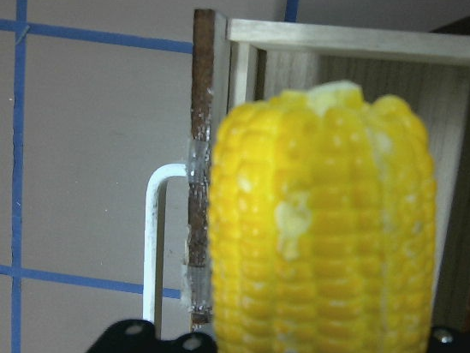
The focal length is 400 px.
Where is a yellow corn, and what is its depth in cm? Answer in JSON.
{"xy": [322, 206], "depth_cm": 8.6}
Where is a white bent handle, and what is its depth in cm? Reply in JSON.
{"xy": [152, 274], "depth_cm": 23.3}
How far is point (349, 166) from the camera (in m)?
0.087
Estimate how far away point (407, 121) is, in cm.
9.7
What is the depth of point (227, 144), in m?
0.097
